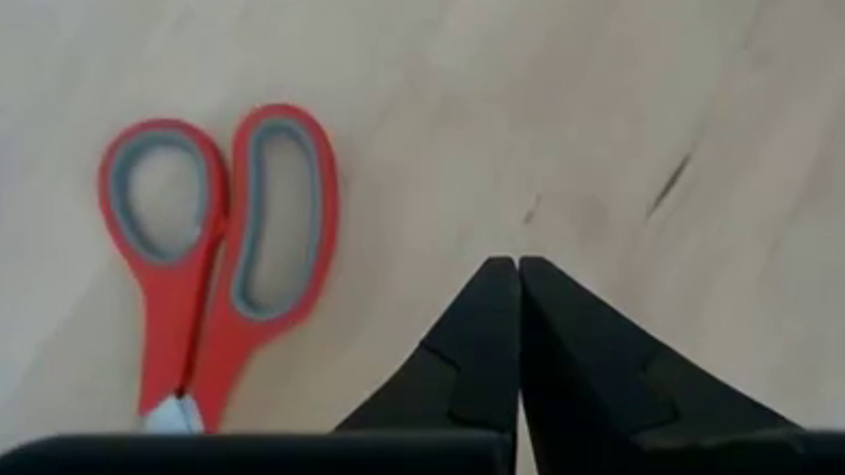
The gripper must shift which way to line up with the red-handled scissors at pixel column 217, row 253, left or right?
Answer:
left
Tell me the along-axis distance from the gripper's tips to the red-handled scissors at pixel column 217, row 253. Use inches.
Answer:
4.2
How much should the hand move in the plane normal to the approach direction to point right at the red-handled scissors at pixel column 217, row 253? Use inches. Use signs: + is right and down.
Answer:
-3.3, 1.8
